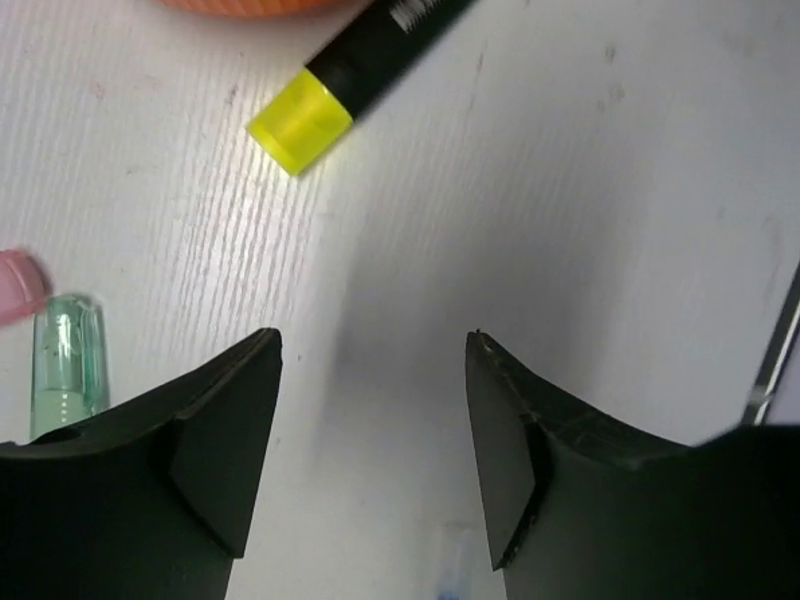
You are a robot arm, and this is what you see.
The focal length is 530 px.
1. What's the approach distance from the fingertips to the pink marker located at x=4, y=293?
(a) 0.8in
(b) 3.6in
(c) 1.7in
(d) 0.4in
c
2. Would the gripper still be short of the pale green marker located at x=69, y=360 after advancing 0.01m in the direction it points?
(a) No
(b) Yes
b
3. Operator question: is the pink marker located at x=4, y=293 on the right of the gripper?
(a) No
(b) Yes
a
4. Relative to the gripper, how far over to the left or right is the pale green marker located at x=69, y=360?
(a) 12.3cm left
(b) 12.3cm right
a
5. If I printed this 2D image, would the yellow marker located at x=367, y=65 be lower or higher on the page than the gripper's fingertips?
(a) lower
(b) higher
b
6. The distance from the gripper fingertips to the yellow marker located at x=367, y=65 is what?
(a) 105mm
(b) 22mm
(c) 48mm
a
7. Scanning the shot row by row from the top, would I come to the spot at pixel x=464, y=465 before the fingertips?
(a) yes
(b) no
b
